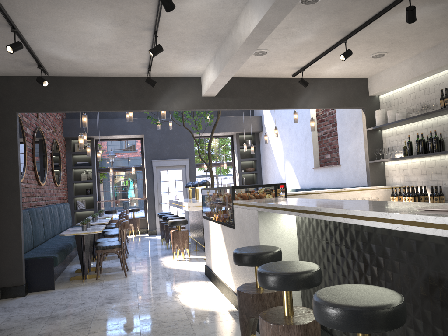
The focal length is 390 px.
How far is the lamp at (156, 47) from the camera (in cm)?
411.9
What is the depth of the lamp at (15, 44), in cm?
378.9
